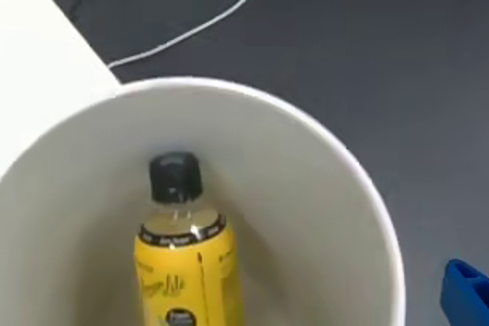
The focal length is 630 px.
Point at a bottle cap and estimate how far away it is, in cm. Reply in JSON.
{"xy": [173, 179], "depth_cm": 36.9}
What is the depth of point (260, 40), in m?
1.56
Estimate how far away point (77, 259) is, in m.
0.42
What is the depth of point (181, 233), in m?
0.37
